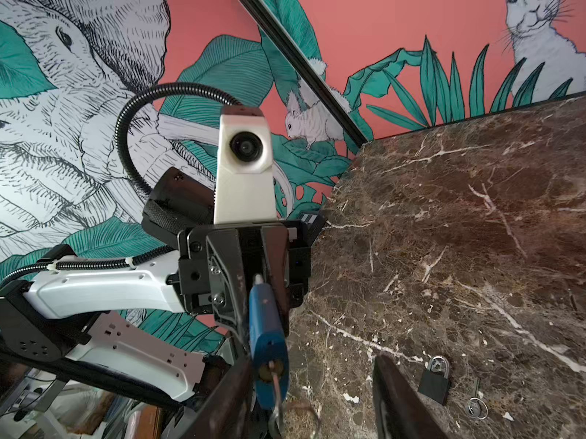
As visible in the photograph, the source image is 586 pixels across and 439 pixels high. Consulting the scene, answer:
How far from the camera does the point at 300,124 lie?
0.834m

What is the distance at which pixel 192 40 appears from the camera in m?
0.695

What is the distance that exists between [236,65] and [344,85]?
1.059 feet

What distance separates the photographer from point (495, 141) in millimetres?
437

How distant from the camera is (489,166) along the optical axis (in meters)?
0.415

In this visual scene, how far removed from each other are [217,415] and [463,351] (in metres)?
0.343

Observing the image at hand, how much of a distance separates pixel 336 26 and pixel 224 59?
322 mm

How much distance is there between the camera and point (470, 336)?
29.2 cm

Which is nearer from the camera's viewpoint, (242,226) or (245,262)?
(245,262)

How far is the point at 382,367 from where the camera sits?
0.078 metres

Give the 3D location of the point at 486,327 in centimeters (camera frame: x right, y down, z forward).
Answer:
(24.1, 12.7, 28.5)

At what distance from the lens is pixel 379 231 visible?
0.540m

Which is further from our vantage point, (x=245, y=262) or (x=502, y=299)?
(x=502, y=299)

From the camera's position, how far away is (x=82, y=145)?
63.1 cm

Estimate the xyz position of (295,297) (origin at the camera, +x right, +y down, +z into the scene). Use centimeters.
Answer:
(0.2, 6.2, 20.6)

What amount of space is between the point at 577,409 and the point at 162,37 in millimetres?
958

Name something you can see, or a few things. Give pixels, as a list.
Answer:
- key ring (296, 416)

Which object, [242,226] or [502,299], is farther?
[502,299]
